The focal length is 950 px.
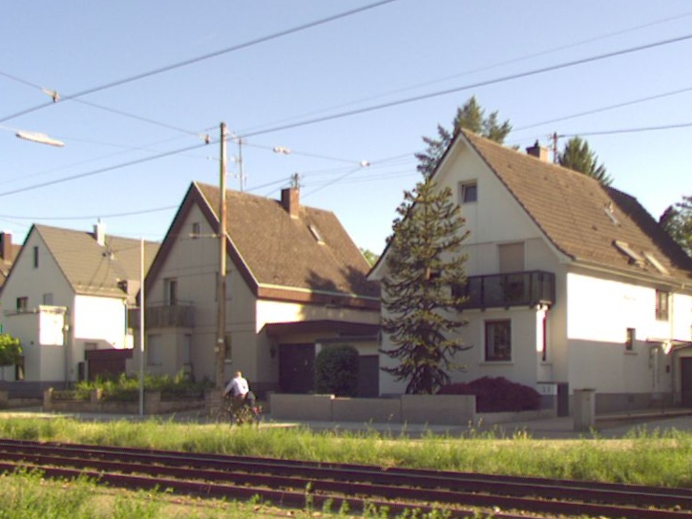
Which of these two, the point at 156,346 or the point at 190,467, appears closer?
the point at 190,467

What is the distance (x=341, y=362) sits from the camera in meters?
34.3

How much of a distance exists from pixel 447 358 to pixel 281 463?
50.9 feet

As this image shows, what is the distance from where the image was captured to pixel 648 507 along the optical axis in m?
12.3

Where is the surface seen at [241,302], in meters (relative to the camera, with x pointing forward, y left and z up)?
(42.90, 4.77, -1.91)

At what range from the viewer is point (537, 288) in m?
32.3

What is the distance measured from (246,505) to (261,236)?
35.5 metres

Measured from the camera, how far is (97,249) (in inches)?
2244

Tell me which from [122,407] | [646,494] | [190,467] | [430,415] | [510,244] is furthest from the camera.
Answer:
[122,407]

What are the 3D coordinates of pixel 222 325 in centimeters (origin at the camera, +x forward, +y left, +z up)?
(3578, 466, -243)

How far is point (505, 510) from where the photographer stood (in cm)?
1264

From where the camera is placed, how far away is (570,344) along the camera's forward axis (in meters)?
32.8

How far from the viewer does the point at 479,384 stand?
110ft

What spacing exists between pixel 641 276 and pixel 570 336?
262 inches

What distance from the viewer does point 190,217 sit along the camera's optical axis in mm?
45529

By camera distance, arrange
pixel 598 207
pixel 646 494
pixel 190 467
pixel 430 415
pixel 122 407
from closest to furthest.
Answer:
pixel 646 494 < pixel 190 467 < pixel 430 415 < pixel 122 407 < pixel 598 207

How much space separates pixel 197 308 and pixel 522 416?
1956cm

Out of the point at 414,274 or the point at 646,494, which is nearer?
the point at 646,494

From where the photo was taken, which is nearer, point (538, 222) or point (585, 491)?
point (585, 491)

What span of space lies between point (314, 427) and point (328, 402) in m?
2.51

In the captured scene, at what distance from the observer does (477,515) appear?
37.4ft

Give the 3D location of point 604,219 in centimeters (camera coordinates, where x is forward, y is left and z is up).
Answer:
(4147, -1101, 160)

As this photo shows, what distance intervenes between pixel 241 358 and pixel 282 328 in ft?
7.76
